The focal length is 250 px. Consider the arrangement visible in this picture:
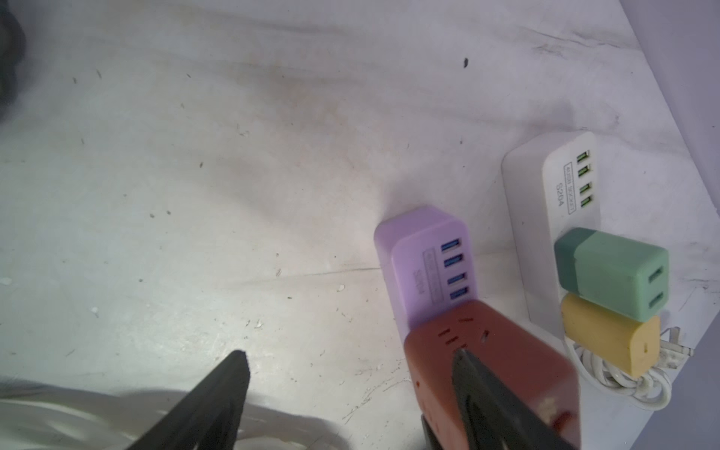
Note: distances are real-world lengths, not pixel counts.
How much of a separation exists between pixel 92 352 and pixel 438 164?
218mm

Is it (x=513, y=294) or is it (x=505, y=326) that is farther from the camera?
(x=513, y=294)

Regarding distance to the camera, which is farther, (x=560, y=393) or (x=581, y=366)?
(x=581, y=366)

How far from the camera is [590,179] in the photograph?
18.1 centimetres

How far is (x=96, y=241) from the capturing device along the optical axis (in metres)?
0.119

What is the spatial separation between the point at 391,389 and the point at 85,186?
22.1 cm

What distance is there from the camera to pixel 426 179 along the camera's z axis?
0.554ft

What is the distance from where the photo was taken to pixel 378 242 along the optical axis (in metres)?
0.158

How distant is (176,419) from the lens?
0.210 feet

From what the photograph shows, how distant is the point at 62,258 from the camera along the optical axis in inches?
4.59

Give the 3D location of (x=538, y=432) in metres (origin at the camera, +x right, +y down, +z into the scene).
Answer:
(0.045, 0.048, 0.061)

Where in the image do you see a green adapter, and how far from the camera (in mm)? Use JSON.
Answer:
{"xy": [611, 269], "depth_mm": 157}

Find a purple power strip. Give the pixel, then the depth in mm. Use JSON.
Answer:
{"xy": [421, 257], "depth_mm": 144}

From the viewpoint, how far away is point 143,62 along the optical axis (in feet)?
0.367

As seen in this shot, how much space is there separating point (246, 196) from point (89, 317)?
94 millimetres

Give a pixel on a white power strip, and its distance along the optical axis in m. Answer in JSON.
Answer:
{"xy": [525, 218], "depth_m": 0.191}

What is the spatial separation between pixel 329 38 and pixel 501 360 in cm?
17.5

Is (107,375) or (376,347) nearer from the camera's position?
(107,375)

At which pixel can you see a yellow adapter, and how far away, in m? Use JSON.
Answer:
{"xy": [607, 335], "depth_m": 0.175}

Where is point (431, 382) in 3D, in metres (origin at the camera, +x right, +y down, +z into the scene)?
(0.038, 0.075, 0.126)

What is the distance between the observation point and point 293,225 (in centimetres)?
14.7
